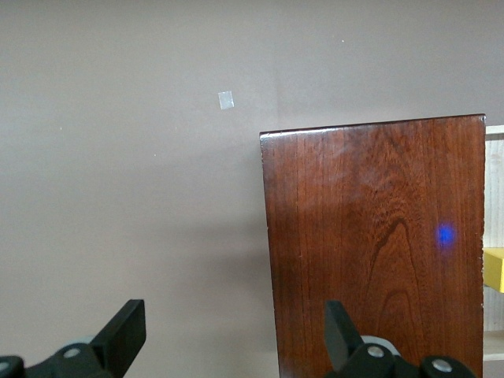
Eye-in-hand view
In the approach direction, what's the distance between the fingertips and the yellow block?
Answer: roughly 25.4 cm
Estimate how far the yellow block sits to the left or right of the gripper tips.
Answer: right by 34.1 cm
